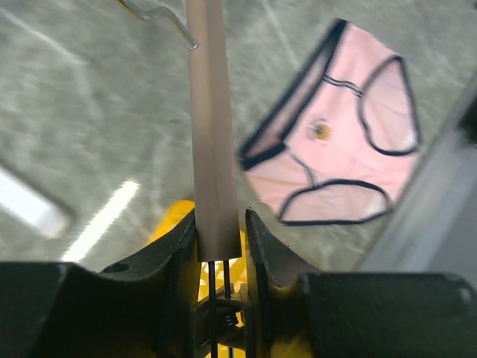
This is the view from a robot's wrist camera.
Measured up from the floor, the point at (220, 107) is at 236 millimeters.
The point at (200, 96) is 236 millimeters above the floor.
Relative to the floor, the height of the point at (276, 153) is 38 millimeters.
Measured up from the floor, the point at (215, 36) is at 228 millimeters.
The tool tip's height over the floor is 214 millimeters.
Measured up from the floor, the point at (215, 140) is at 240 millimeters.
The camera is 361 millimeters above the floor.
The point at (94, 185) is 0 millimeters above the floor.
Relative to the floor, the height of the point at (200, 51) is 232 millimeters.
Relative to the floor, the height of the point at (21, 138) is 0 millimeters.
